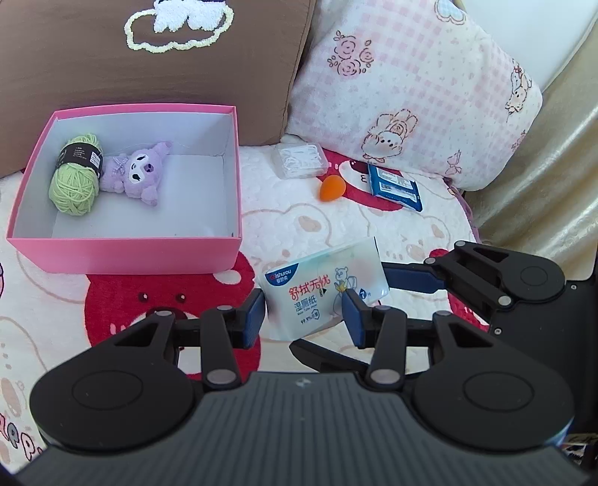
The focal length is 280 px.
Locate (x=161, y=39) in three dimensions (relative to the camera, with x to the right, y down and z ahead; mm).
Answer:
(-188, -257, 275)

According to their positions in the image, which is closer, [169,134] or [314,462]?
[314,462]

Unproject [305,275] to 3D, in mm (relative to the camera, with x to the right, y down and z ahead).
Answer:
(2, 24, 150)

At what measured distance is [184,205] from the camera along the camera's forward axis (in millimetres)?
381

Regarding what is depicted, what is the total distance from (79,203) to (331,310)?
34.6 centimetres

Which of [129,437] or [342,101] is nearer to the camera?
[129,437]

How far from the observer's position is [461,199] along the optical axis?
62.3cm

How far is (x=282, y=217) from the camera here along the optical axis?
0.433 metres

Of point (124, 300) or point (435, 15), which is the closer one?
point (124, 300)

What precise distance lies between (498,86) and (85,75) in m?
0.750

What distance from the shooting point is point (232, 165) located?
1.137 ft

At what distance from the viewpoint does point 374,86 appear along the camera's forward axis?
424 mm

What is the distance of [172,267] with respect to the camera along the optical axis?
0.309 m

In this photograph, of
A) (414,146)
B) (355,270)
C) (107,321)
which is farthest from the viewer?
(414,146)

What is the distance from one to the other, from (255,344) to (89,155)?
346mm

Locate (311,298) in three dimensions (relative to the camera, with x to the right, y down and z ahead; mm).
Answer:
(5, 37, 149)

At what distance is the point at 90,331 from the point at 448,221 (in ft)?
2.232

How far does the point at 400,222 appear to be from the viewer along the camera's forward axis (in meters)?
0.515

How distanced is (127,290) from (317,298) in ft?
0.906

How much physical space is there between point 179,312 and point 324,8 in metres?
0.495

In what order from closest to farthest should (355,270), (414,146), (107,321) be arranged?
(355,270)
(107,321)
(414,146)

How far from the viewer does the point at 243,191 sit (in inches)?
16.96

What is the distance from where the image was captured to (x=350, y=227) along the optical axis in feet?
1.531
